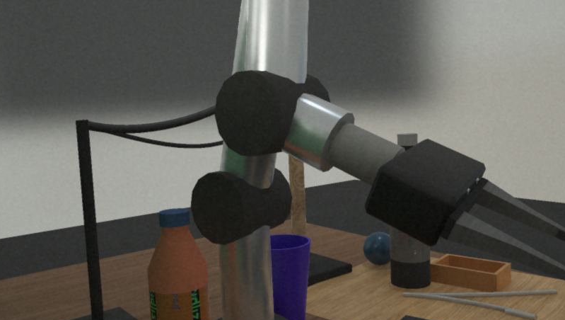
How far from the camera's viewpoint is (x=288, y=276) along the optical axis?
2.132ft

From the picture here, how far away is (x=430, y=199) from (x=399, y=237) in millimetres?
432

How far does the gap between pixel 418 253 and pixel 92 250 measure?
1.514ft

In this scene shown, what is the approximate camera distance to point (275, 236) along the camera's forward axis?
2.350ft

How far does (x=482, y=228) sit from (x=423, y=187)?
51 millimetres

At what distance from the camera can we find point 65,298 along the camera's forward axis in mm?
823

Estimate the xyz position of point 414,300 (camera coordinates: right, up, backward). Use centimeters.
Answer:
(18.7, -19.8, -75.0)

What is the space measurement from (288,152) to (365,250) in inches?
18.69

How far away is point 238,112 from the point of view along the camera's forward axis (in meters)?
0.475

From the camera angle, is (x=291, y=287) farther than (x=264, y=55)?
Yes

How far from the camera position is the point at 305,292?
675 mm

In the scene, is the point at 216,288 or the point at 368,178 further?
the point at 216,288

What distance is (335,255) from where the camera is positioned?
38.97 inches

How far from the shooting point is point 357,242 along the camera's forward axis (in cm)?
107.9

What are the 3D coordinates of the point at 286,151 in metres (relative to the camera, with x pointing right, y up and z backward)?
(0.004, 0.007, -0.484)

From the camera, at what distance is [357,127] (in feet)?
1.514

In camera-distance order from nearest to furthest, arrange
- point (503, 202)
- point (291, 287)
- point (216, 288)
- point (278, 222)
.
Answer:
1. point (503, 202)
2. point (278, 222)
3. point (291, 287)
4. point (216, 288)
